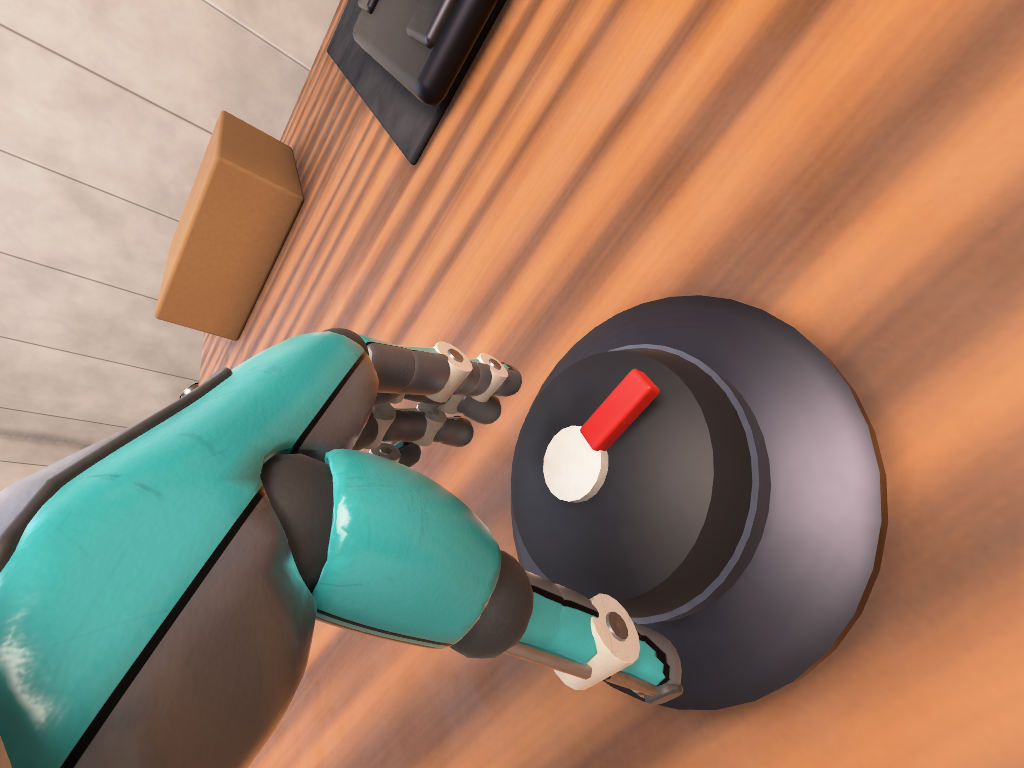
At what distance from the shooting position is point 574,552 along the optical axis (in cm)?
12.7

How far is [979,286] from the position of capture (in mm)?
108

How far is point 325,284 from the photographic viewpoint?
1.498ft

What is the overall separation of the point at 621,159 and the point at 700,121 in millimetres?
34

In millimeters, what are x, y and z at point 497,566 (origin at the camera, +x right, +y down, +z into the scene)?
(-2, 25, 66)

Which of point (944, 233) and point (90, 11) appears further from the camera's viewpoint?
point (90, 11)

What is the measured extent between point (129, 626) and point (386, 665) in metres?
0.230

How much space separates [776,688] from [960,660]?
3.5cm

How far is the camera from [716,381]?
12.7 centimetres

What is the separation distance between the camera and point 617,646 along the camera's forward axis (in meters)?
0.076

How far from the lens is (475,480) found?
0.220 meters

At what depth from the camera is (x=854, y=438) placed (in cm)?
11.1

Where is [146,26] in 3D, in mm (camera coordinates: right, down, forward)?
(-931, -911, 1241)

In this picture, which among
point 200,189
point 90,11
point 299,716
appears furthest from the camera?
point 90,11

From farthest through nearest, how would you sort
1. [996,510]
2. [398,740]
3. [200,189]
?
[200,189] > [398,740] > [996,510]

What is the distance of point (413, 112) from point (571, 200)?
23.3 centimetres

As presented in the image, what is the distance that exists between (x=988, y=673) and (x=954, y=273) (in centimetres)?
8.3

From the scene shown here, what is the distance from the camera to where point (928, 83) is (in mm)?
125

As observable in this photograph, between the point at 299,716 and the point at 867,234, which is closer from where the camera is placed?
the point at 867,234

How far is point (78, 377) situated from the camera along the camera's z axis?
1.720 metres

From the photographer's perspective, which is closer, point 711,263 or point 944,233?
point 944,233

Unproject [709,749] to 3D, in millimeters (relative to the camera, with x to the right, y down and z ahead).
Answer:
(50, 93, 124)

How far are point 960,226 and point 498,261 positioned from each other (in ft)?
0.588
